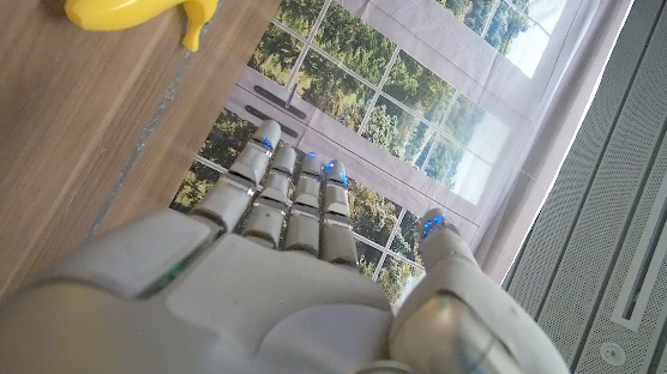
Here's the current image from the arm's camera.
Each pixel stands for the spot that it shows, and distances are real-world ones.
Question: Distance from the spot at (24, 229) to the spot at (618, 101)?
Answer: ~2096 millimetres

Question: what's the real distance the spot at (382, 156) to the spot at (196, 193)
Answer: ~445 millimetres

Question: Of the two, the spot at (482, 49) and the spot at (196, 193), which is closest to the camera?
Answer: the spot at (196, 193)

